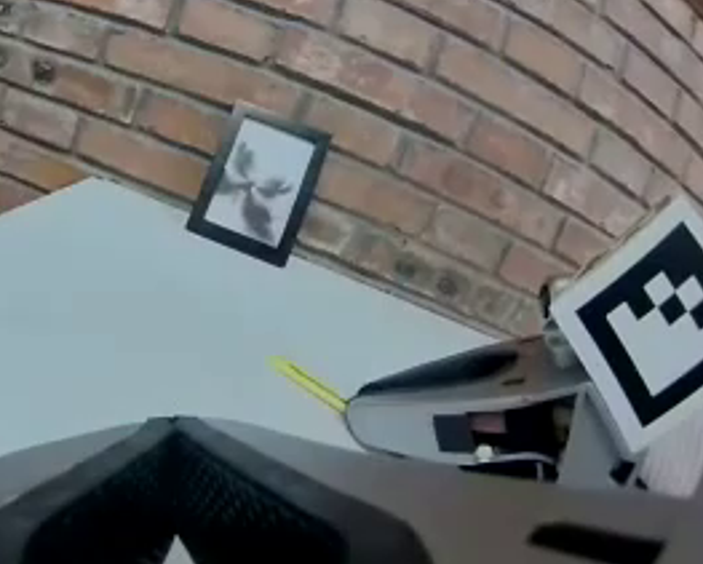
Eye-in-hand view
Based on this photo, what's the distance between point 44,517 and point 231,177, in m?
The Euclidean distance from point 44,517 to point 231,177 measures 0.384 m.
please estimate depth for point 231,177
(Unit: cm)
From the viewpoint of this photo, point 231,177 is 39.8 cm away.
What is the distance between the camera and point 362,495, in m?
Looking through the camera, point 362,495 is about 0.082 m away.
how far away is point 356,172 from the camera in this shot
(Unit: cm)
Point 356,172 appears at a camera distance of 46.6 cm.
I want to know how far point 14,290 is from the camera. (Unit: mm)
Measured from the camera, point 14,290 is 177 mm away.
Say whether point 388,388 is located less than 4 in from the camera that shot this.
no
